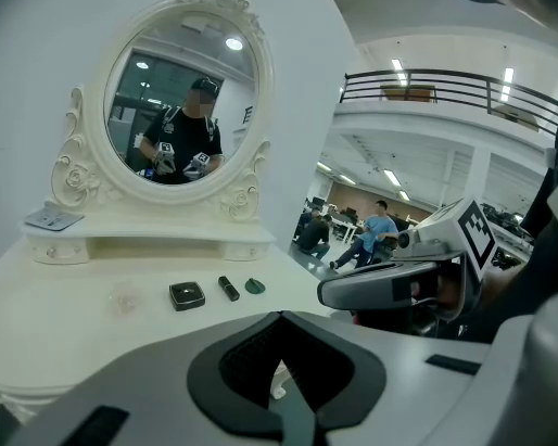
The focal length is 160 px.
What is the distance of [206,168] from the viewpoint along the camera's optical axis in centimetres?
49.6

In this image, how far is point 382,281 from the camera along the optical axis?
109 mm

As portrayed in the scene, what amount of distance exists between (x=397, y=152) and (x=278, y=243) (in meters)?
3.477

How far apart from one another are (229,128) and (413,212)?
17.624 feet

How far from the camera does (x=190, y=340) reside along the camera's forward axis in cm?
6.2

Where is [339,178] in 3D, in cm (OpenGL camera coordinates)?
(158.6, 119.0, -415.4)

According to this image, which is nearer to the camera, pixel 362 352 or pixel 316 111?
pixel 362 352

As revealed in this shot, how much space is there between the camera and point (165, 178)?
43.0 cm

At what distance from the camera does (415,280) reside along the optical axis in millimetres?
104

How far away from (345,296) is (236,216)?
20.87 inches

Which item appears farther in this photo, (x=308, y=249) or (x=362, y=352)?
(x=308, y=249)

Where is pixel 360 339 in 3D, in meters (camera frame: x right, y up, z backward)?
(0.040, -0.055, -0.063)

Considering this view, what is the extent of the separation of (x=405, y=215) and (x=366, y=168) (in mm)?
1892

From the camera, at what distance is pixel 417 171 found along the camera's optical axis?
3.135 m

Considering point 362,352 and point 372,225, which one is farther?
point 372,225

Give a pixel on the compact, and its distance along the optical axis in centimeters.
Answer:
(185, 295), 28.8 centimeters

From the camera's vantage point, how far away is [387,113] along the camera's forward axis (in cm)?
195.9

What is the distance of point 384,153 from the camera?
313.5 centimetres
